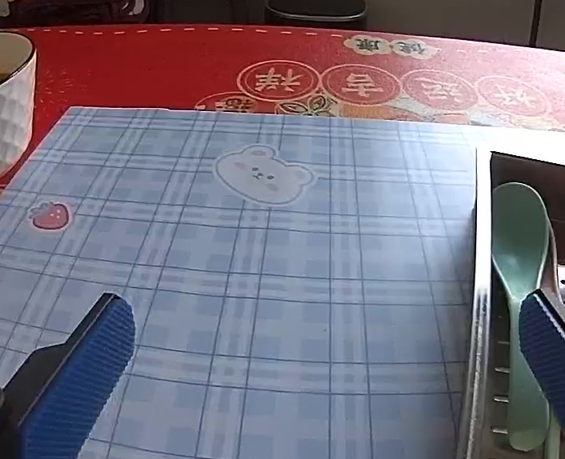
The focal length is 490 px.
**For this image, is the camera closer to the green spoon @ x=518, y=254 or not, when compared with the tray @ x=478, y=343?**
No

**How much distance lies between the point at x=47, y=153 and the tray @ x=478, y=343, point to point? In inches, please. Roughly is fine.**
~12 inches

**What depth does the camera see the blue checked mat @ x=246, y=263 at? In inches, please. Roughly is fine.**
Roughly 10 inches from the viewpoint.

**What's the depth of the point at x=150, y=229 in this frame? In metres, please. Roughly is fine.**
Depth: 0.27 metres.

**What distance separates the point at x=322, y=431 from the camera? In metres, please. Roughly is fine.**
Approximately 0.19 metres.

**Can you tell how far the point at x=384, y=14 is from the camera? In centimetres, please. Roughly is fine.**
115 centimetres or so.

